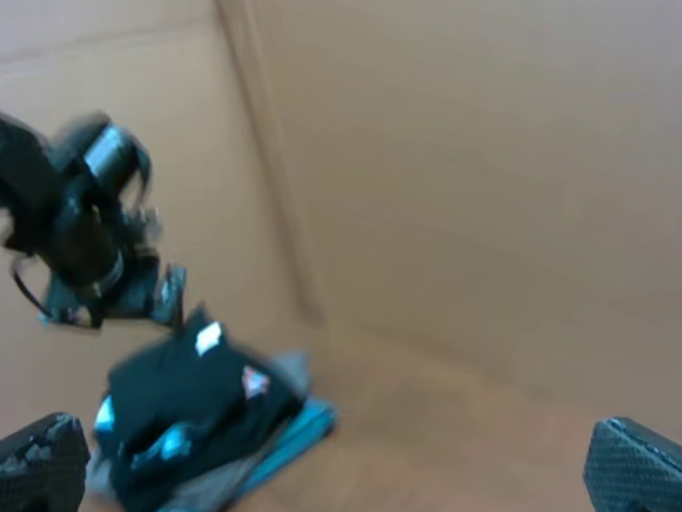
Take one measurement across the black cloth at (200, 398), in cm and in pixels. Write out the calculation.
Real size ≈ 23.4 cm
Edge pixels: (114, 460), (259, 357)
Size in pixels = √((259 − 114)² + (460 − 357)²) = 178 px
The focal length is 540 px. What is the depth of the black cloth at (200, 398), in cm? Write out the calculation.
Distance = focal length × real size ÷ size in pixels = 540 × 23.4 ÷ 178 = 71.0 cm
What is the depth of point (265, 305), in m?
1.188
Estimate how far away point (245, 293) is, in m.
1.147
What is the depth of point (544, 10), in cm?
61.0
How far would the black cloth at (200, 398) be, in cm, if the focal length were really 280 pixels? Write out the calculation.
Distance = focal length × real size ÷ size in pixels = 280 × 23.4 ÷ 178 = 36.8 cm
